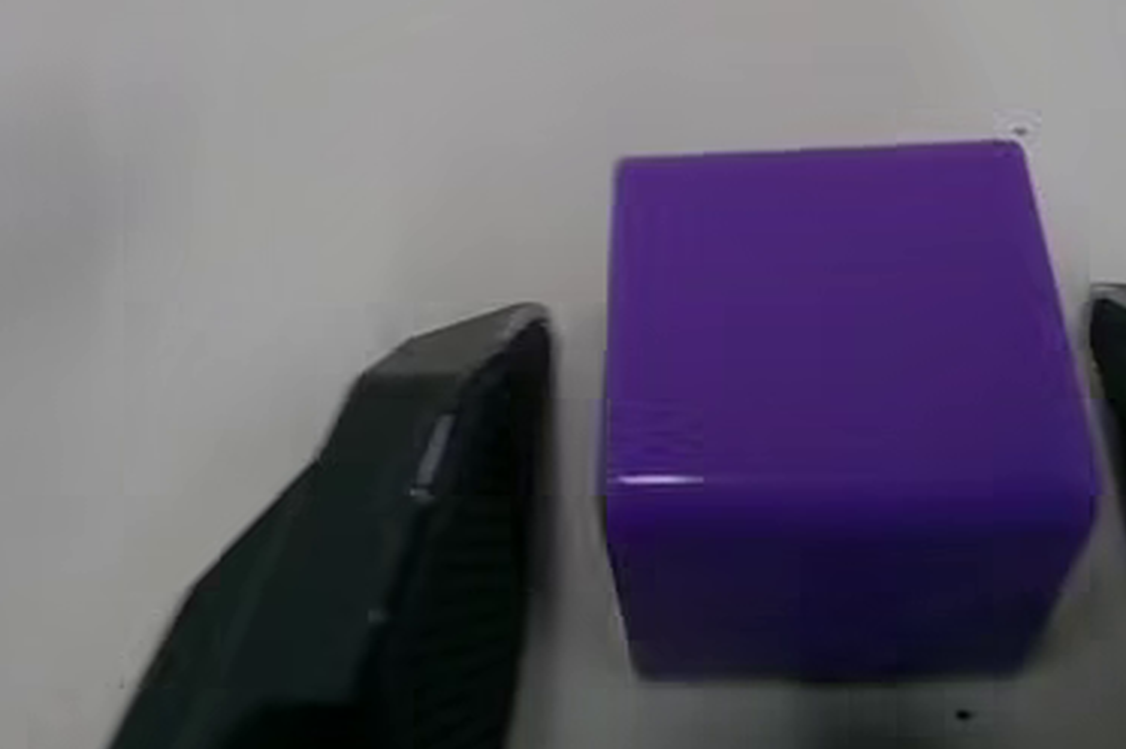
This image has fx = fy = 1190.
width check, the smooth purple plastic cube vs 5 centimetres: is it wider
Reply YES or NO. NO.
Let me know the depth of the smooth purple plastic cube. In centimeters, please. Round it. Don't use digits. Eight centimetres.
